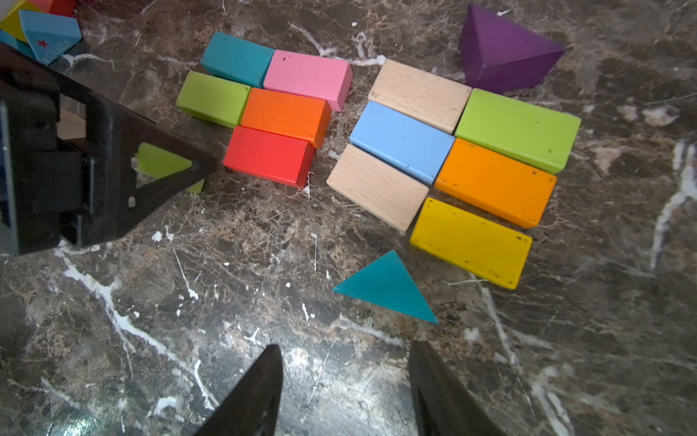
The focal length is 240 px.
What's the straight distance from the orange wooden brick seen at x=487, y=179 over to the marble seen at x=139, y=320? Roughly is fine.
Answer:
Around 0.27 m, point to point.
How wide do my fingers need to spread to hold the yellow brick seen at x=480, y=246? Roughly is fine.
Answer:
0.03 m wide.
Can you see whether the orange wooden brick seen at x=487, y=179 or the marble seen at x=139, y=320 is farther from the camera?
Answer:
The farther one is the marble.
camera to the adjacent teal wedge seen at x=383, y=285 distance pls
Roughly is fine.
Answer:
The adjacent teal wedge seen at x=383, y=285 sits about 0.13 m away.
